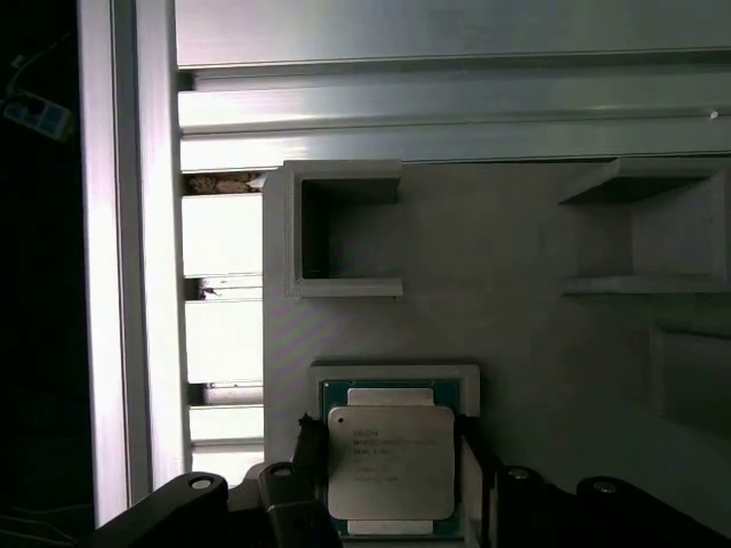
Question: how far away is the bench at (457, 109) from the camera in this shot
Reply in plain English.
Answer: The bench at (457, 109) lies at roughly 17.1 cm from the camera.

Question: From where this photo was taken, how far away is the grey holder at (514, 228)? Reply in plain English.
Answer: From the lens, the grey holder at (514, 228) is about 16.4 cm away.

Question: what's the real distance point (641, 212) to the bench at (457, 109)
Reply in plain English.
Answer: The direct distance between point (641, 212) and the bench at (457, 109) works out to 7.6 cm.

